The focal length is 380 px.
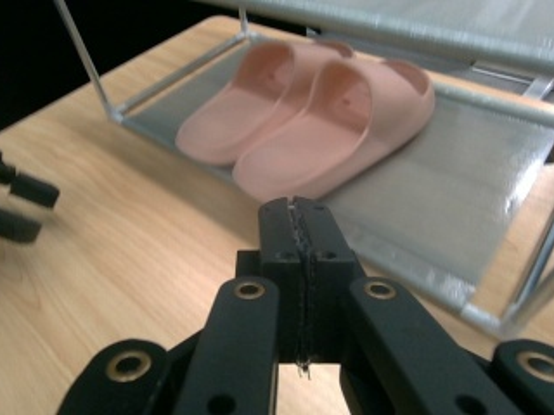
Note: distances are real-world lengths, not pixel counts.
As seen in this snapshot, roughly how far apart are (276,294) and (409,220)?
0.942 feet

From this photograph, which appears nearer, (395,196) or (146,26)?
(395,196)

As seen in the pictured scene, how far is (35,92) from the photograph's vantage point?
1.17 meters

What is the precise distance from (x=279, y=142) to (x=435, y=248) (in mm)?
168

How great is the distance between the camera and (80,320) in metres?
0.30

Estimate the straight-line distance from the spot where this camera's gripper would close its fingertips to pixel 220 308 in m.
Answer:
0.05

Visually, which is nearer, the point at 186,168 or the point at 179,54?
the point at 186,168

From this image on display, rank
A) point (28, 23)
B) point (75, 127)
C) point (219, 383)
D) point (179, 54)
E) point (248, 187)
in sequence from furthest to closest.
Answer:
1. point (28, 23)
2. point (179, 54)
3. point (75, 127)
4. point (248, 187)
5. point (219, 383)

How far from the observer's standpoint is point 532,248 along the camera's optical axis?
30.9 centimetres

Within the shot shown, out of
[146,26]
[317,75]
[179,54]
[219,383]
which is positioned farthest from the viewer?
[146,26]

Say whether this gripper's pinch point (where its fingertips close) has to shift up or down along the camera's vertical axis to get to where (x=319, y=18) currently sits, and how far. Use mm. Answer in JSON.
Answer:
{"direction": "up", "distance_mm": 106}

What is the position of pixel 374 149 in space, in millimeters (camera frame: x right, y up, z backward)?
(92, 55, -360)

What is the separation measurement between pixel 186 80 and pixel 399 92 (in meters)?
0.30

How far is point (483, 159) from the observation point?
1.224 feet

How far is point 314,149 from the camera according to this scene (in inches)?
14.07

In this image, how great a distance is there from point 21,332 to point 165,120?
0.922 feet

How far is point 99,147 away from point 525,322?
1.471 ft

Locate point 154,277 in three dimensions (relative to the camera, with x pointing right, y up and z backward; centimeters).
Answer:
(-10.5, -6.0, -32.0)

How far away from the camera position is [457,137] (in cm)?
39.8

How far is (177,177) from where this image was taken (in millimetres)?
399

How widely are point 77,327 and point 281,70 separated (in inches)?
13.30

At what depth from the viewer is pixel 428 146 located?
0.39 metres

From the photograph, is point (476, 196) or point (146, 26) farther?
point (146, 26)

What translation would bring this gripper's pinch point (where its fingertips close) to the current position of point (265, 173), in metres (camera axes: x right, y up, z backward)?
(-0.014, 0.037, -0.228)

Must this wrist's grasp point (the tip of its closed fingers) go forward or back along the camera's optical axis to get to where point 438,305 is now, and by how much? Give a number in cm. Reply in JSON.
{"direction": "forward", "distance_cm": 17.2}

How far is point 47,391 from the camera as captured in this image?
0.26 meters

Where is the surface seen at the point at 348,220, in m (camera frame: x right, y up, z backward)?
(0.064, -0.012, -0.339)
